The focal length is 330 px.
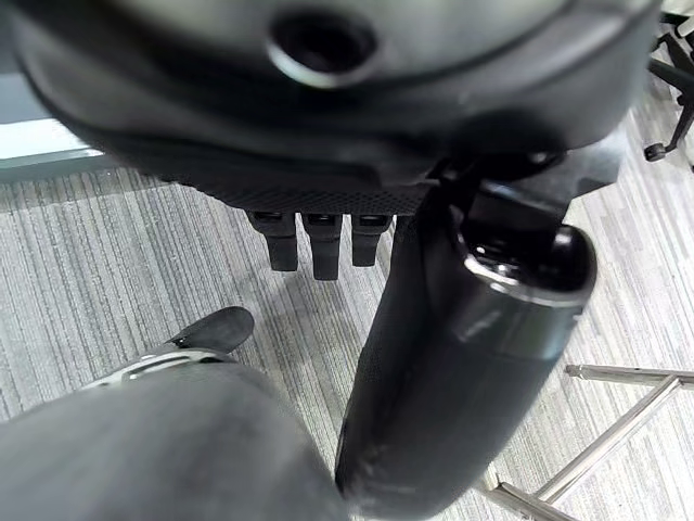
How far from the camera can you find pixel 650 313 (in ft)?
3.11

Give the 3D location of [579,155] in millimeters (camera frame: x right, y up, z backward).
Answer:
(44, 24, -67)

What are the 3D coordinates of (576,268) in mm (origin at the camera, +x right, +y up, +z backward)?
(46, 1, -71)

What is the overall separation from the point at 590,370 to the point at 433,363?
89.0 centimetres

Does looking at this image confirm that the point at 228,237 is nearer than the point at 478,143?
No

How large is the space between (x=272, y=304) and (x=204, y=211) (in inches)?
8.13

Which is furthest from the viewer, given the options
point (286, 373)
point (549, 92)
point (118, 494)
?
point (286, 373)

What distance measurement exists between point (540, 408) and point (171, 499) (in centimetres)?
83.9

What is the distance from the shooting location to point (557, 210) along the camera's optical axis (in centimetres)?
7.1

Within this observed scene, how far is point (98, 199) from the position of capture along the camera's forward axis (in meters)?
0.54

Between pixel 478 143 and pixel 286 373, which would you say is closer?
pixel 478 143

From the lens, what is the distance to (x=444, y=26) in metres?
0.05

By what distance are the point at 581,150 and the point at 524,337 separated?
0.04 metres

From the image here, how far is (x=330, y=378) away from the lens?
24.34 inches

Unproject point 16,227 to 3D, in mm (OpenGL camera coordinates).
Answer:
(-530, 70, -498)

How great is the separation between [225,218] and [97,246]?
19.8cm

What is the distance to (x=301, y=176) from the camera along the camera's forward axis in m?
0.07

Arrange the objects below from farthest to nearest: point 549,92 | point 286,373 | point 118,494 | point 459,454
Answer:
point 286,373 → point 118,494 → point 459,454 → point 549,92

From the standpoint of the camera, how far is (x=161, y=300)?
547mm

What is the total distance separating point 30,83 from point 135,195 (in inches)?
23.56

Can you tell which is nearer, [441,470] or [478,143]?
[478,143]

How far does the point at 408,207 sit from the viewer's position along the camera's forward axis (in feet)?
0.36

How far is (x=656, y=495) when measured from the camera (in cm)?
85.0
